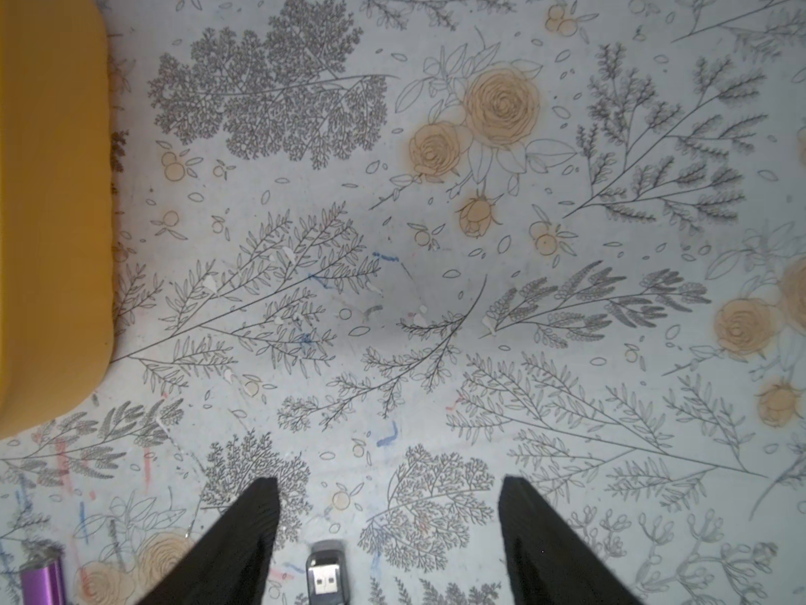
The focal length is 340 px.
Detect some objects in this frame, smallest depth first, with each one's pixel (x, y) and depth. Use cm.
1. dark gray plastic object: [328, 581]; 17.0 cm
2. purple metallic cylinder: [42, 579]; 17.7 cm

